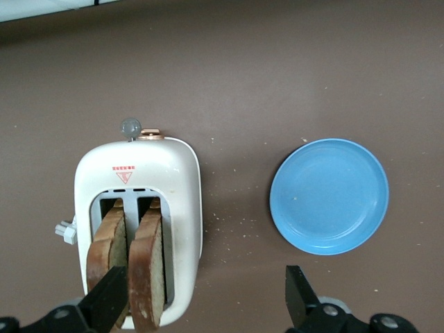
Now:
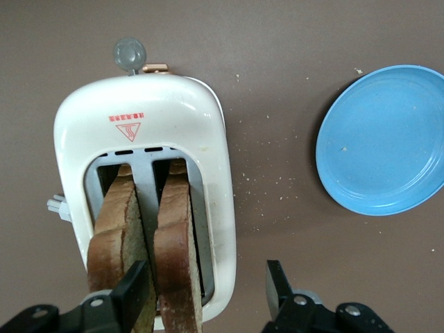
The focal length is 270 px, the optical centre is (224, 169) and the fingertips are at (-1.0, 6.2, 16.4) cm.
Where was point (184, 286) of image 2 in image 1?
[145, 277]
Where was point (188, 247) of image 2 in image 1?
[152, 253]
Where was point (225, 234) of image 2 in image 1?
[184, 253]
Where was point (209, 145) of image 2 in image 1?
[176, 189]
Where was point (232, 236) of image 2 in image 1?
[191, 256]
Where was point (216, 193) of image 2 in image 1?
[179, 222]
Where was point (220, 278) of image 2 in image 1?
[179, 287]
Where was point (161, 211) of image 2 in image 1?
[138, 230]
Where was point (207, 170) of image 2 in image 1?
[173, 206]
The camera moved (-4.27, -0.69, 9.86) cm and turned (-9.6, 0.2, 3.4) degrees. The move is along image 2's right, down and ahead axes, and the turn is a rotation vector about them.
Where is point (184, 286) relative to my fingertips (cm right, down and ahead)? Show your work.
Same point in image 1: (145, 277)
Lens distortion: small
Without the rotation = (145, 277) rotated by (9.6, -0.2, -3.4) degrees = (153, 232)
Shift in y = 232 - 286 = -54 px
Pixels from centre = 232 - 169 = 63 px
Depth = (focal length * move down - pixels from centre * move ahead) / shift = (270 * (-0.69) - 63 * 9.86) / (-54) = (-186.3 - 621.18) / (-54) = -807.48 / (-54) = 15.0 cm
Right of the camera = (x - centre x) * depth / focal length = (184 - 224) * 15.0 / 270 = -2.2 cm
Down from the camera = (y - centre y) * depth / focal length = (286 - 169) * 15.0 / 270 = 6.5 cm
From the fingertips = (right, down, depth) - fingertips = (-2.2, 6.5, 15.0) - (-1.0, 6.2, 16.4) = (-1.2, 0.3, -1.4) cm
Between the fingers? yes
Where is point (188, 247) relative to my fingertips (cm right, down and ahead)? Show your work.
Same point in image 1: (152, 253)
Lens distortion: small
Without the rotation = (152, 253) rotated by (9.6, -0.2, -3.4) degrees = (157, 209)
Shift in y = 209 - 247 = -38 px
Pixels from centre = 209 - 169 = 40 px
Depth = (focal length * move down - pixels from centre * move ahead) / shift = (270 * (-0.69) - 40 * 9.86) / (-38) = (-186.3 - 394.4) / (-38) = -580.7 / (-38) = 15.3 cm
Right of the camera = (x - centre x) * depth / focal length = (188 - 224) * 15.3 / 270 = -2.0 cm
Down from the camera = (y - centre y) * depth / focal length = (247 - 169) * 15.3 / 270 = 4.4 cm
From the fingertips = (right, down, depth) - fingertips = (-2.0, 4.4, 15.3) - (-1.0, 6.2, 16.4) = (-1.0, -1.8, -1.1) cm
Between the fingers? no
